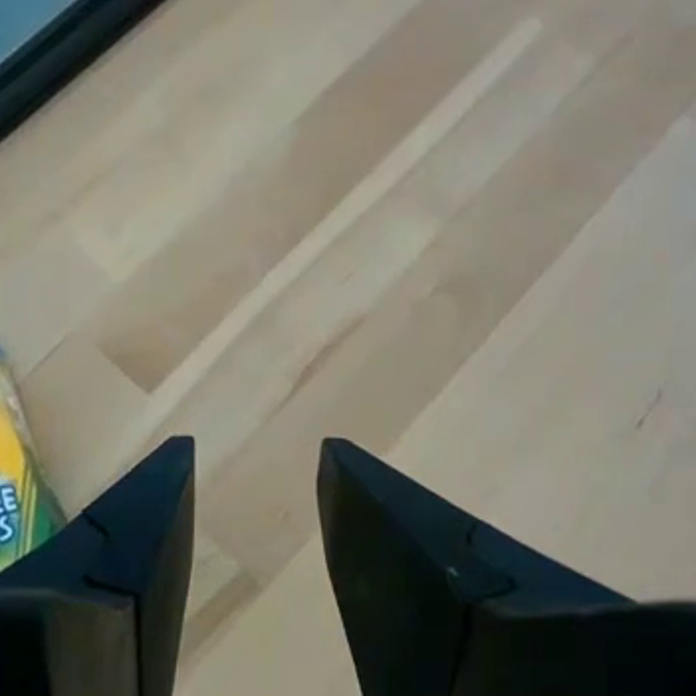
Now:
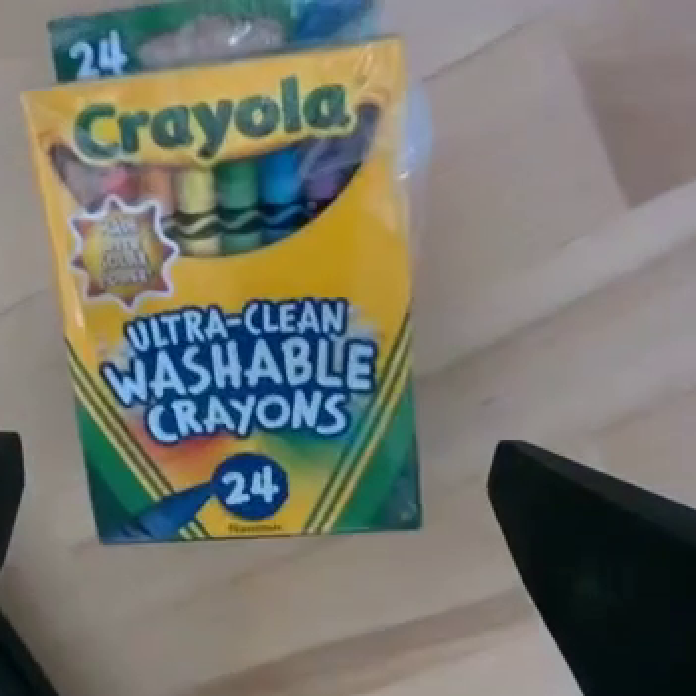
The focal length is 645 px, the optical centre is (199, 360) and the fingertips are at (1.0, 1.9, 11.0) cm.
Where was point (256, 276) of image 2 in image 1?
out of view
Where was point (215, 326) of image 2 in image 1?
out of view
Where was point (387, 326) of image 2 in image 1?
[16, 475]
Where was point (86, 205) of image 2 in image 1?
out of view
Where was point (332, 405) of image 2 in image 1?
[2, 523]
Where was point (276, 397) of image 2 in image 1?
out of view
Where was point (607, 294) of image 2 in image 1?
[156, 437]
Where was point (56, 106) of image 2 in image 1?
out of view
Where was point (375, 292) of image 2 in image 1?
[5, 461]
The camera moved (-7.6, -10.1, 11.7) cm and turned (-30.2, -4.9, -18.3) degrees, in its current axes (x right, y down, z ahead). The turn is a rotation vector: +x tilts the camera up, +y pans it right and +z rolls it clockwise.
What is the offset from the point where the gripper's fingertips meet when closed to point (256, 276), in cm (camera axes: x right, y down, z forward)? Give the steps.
Same point in image 1: out of view, so can't triangulate
Estimated depth ~ 12.2 cm
Right of the camera = (x - centre x) * depth / focal length = (256 - 199) * 12.2 / 645 = 1.1 cm
Down from the camera = (y - centre y) * depth / focal length = (276 - 360) * 12.2 / 645 = -1.6 cm
From the fingertips = (right, down, depth) - fingertips = (1.1, -1.6, 12.2) - (1.0, 1.9, 11.0) = (0.1, -3.5, 1.2) cm
Would closing now pinch that exact spot? no
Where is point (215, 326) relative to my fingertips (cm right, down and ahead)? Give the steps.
Same point in image 1: out of view, so can't triangulate
Estimated depth ~ 12.6 cm
Right of the camera = (x - centre x) * depth / focal length = (215 - 199) * 12.6 / 645 = 0.3 cm
Down from the camera = (y - centre y) * depth / focal length = (326 - 360) * 12.6 / 645 = -0.7 cm
From the fingertips = (right, down, depth) - fingertips = (0.3, -0.7, 12.6) - (1.0, 1.9, 11.0) = (-0.7, -2.6, 1.6) cm
Would closing now pinch that exact spot? no
